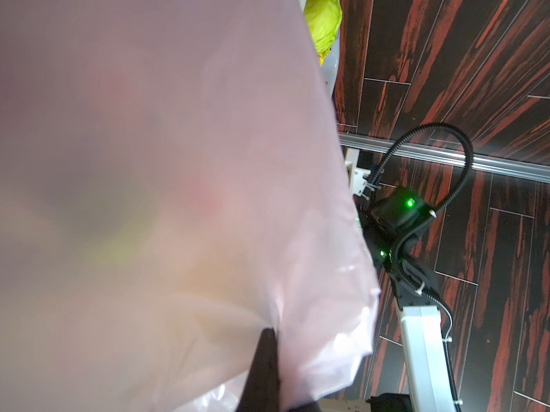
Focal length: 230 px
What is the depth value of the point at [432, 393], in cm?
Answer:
33.5 cm
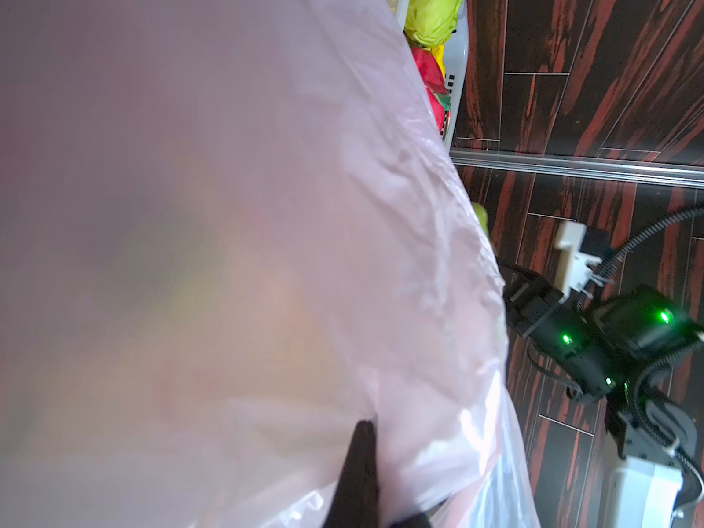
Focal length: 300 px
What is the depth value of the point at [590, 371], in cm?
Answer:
30.6 cm
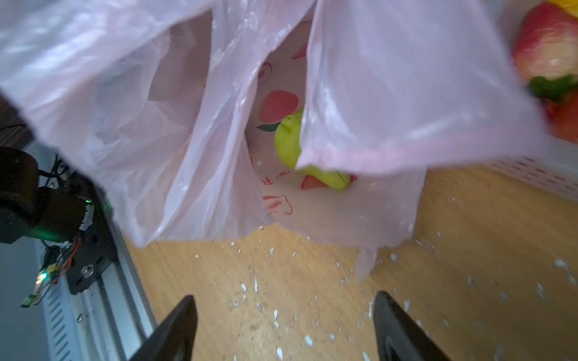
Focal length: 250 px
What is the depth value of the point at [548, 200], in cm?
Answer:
21.6 cm
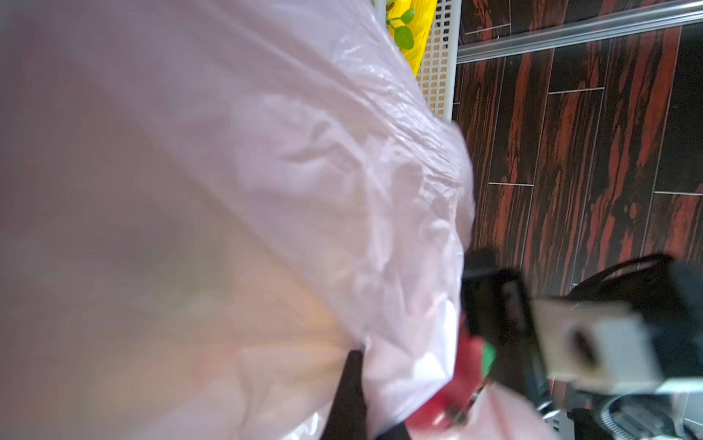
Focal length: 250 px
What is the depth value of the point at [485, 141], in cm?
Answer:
71.9 cm
